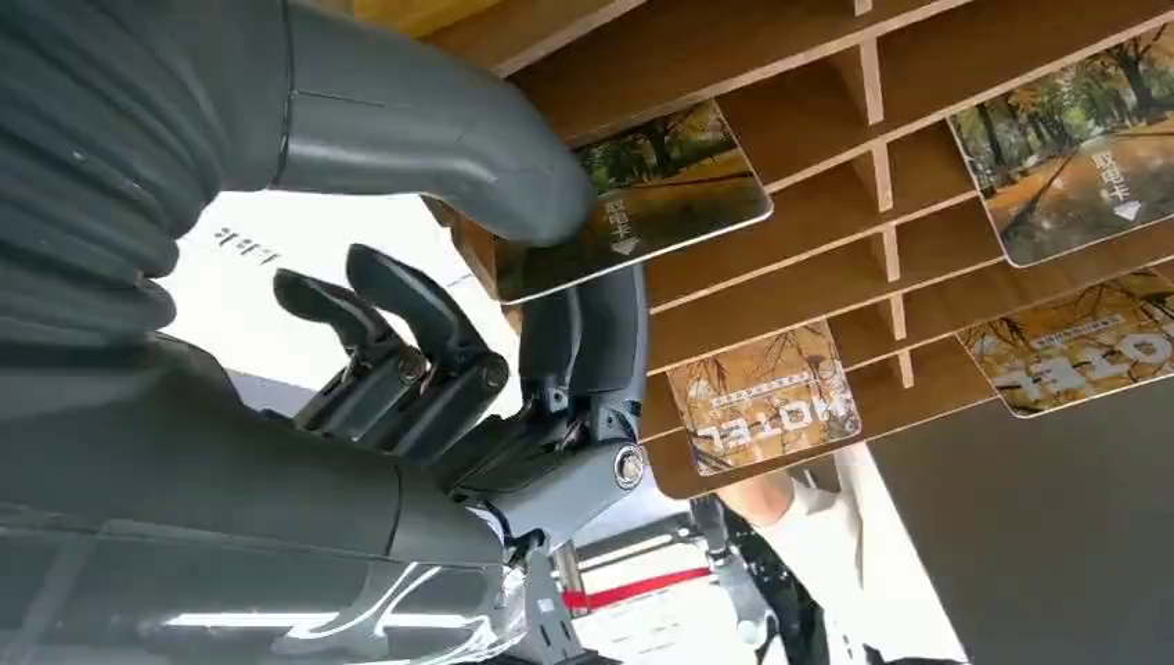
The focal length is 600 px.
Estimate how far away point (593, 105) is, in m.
0.133
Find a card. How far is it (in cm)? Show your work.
Position in the image: (764, 395)
Edge pixels: (686, 426), (845, 375)
Span in pixels = √((845 - 686)² + (426 - 375)²) = 167 px
True span ≈ 5.2 cm
Distance from the camera = focal length · true span / span in pixels = 600 · 5.2 / 167 = 18.7 cm
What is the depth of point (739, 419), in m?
0.193
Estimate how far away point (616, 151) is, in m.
0.129
